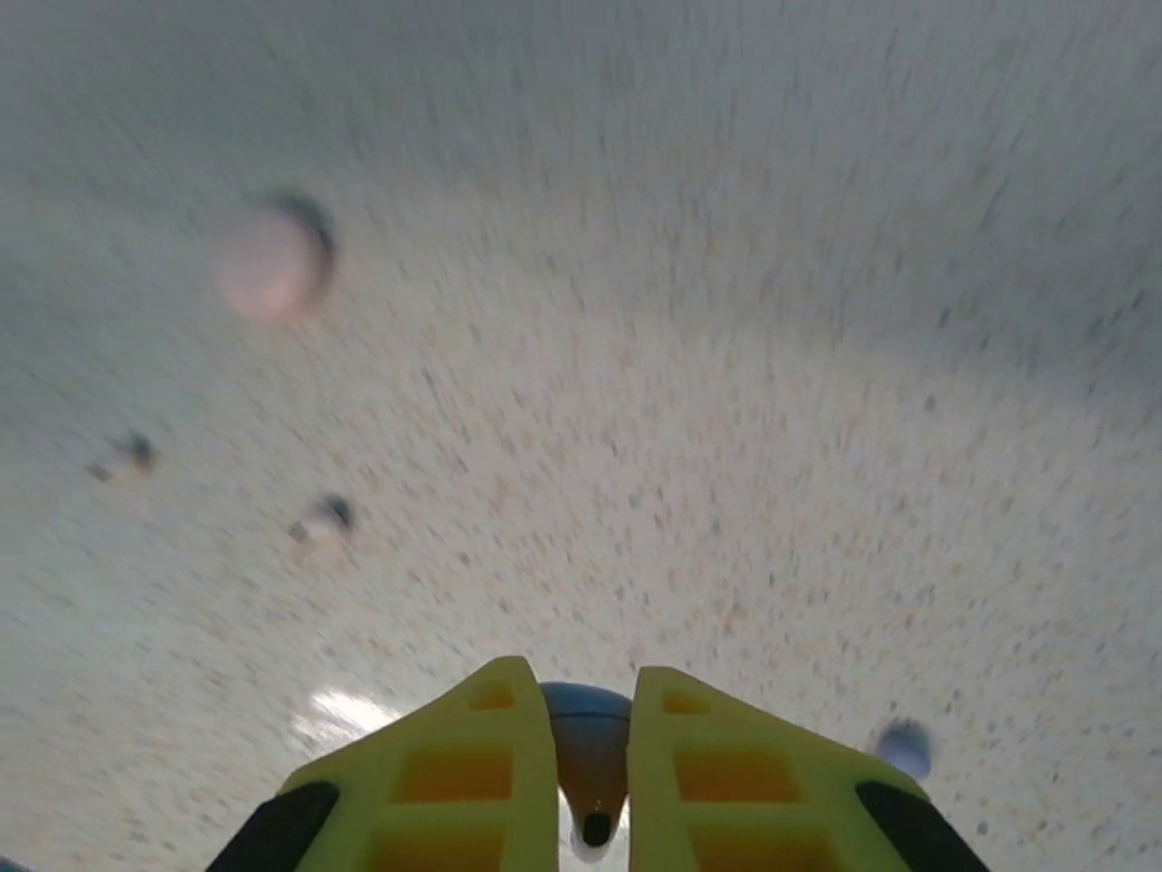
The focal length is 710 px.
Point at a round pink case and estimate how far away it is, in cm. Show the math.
Position in the image: (275, 260)
Edge pixels: (216, 257), (334, 257)
Span in pixels = 334 - 216 = 118 px
Actual span ≈ 4.7 cm
Depth = focal length · actual span / span in pixels = 710 · 4.7 / 118 = 28.3 cm
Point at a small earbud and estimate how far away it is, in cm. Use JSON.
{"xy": [590, 742], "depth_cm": 8.7}
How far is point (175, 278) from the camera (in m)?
0.318
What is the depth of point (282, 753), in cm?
29.0
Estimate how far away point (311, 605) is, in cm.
29.2
